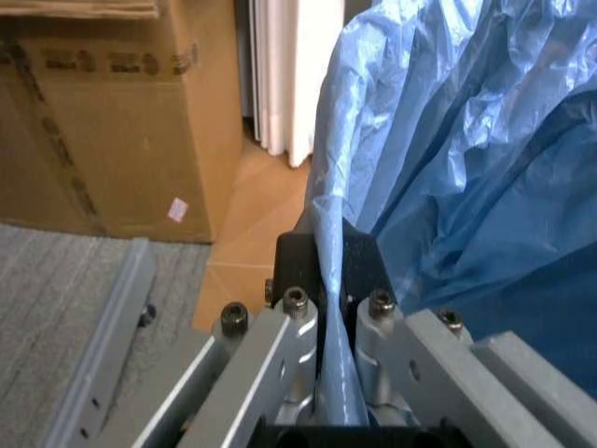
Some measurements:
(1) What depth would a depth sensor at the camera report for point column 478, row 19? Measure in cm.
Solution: Around 16 centimetres.
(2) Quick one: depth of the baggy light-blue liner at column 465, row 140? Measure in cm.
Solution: About 19 centimetres from the camera.
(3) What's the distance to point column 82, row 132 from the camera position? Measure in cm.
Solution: Estimated at 54 centimetres.
